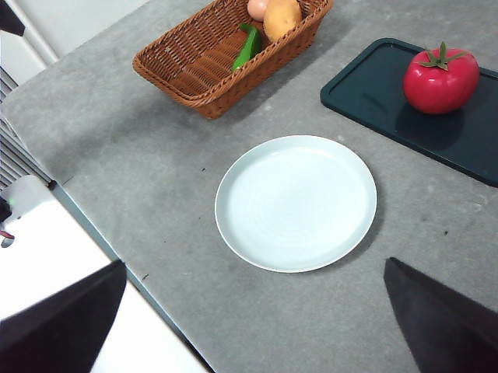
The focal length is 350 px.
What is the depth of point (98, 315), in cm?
10.5
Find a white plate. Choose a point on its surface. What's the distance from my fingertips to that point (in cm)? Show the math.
Where the fingertips would meet: at (258, 269), depth: about 12.3 cm
White plate: at (296, 202), depth: about 41.2 cm
Forward = object depth - fingertip depth = 41.2 - 12.3 = 28.9 cm
Right of the fingertips: about 4.8 cm
Down from the fingertips: about -1.0 cm
Distance = sqrt(forward^2 + right^2 + down^2) = sqrt(28.9^2 + 4.8^2 + (-1.0)^2) = 29.3 cm
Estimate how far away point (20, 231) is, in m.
0.479
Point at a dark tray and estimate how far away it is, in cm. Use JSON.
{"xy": [366, 92], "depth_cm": 48.8}
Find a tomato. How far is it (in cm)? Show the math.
Location: (441, 77)
Edge pixels: (408, 68), (472, 91)
Size in pixels = sqrt((472 - 408)^2 + (91 - 68)^2) = 68 px
Actual size: about 7.5 cm
Depth = focal length * actual size / size in pixels = 350 * 7.5 / 68 = 38.6 cm
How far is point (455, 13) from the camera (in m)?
0.548
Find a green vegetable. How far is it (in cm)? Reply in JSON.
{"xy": [251, 48], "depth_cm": 54.1}
